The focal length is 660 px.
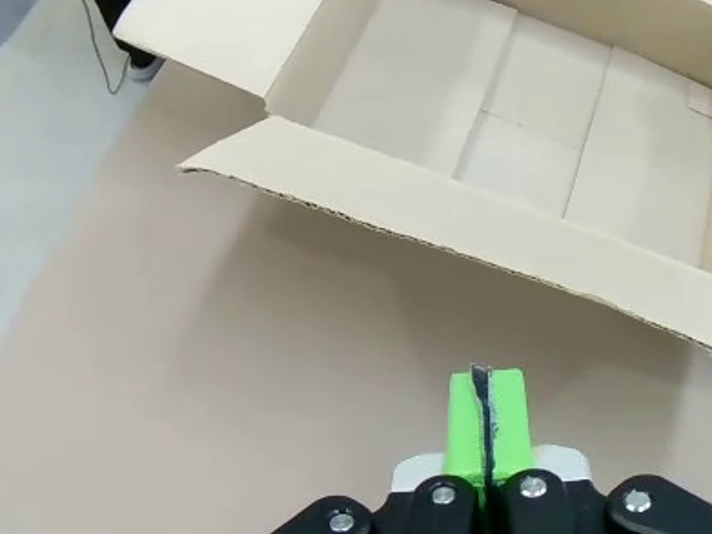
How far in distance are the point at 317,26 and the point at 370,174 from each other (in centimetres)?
15.5

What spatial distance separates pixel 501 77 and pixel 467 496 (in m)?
0.50

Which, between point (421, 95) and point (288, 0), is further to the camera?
point (421, 95)

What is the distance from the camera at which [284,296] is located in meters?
0.48

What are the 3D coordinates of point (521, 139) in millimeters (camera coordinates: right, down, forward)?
(136, -106, 528)

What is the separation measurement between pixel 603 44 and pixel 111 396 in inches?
20.49

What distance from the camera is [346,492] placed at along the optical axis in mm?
437

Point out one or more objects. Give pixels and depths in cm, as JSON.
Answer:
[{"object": "box", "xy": [574, 110], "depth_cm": 53.8}]

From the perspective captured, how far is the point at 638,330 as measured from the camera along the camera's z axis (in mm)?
476

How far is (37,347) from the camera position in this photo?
46.4cm

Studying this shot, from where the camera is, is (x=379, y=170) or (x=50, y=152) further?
(x=50, y=152)

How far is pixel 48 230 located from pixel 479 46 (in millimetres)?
1218

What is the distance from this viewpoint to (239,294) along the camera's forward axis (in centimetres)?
48.2

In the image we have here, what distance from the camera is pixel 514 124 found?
1.748 feet

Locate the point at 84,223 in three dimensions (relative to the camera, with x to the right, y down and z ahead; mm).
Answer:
(-217, -32, 496)

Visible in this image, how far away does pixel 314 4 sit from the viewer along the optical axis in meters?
0.44

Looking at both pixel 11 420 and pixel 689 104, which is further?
pixel 689 104

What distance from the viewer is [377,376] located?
0.46 metres
